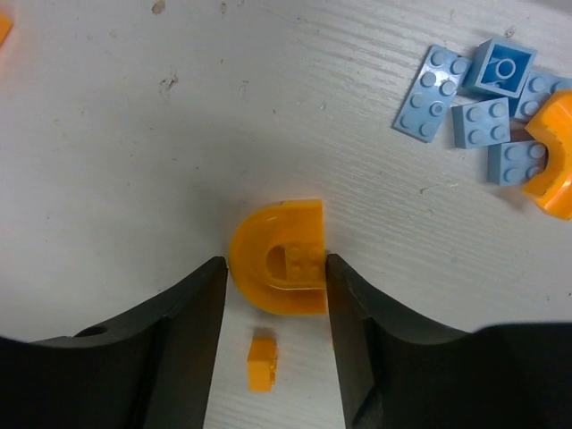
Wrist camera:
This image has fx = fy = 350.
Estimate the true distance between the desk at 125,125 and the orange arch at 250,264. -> 7.6 centimetres.
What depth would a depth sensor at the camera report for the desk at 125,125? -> 14.3 centimetres.
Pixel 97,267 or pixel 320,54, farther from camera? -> Pixel 97,267.
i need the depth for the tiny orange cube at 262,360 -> 15.1 centimetres.
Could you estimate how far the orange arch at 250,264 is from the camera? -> 14.4 centimetres.
